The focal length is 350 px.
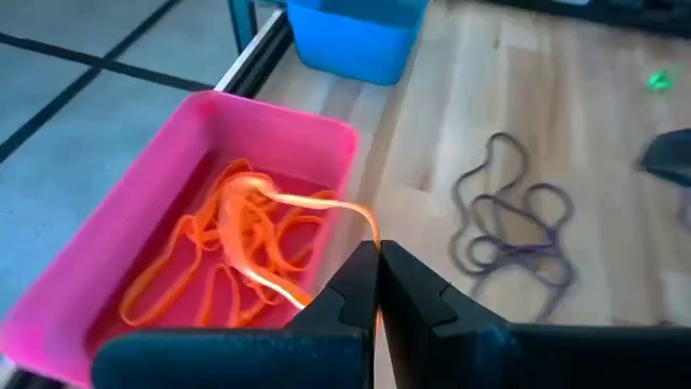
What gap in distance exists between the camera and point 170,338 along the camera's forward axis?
3.5cm

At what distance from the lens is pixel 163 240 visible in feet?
0.81

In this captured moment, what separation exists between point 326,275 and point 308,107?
17.1 cm

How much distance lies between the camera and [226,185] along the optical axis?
0.27m

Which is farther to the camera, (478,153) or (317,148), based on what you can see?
(478,153)

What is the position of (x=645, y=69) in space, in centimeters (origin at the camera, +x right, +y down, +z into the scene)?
(34.2, -14.7, 39.8)

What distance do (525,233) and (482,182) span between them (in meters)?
0.06

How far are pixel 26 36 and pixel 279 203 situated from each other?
7.554 feet

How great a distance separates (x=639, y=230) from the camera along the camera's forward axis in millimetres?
279

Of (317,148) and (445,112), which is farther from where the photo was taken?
(445,112)

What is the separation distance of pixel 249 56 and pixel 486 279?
0.986ft

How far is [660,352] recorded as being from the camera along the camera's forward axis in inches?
1.40

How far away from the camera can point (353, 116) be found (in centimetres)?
33.5

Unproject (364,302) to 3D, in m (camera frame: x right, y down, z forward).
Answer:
(0.003, 0.020, 0.067)

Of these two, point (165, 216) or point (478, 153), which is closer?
point (165, 216)

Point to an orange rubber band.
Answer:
[308,203]

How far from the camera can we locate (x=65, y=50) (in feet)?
5.57

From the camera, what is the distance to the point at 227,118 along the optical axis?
0.26 m
